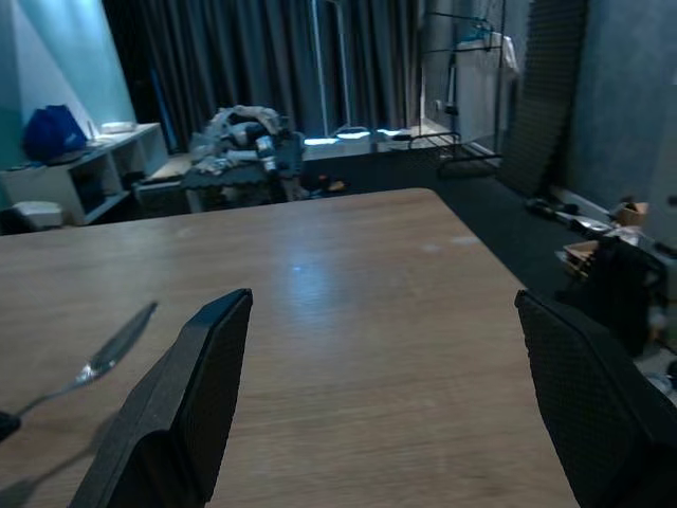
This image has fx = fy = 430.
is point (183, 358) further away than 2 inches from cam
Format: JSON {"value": true}
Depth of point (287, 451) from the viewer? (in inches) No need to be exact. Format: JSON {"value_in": 10}
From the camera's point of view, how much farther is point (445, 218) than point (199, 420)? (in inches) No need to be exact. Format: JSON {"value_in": 19}
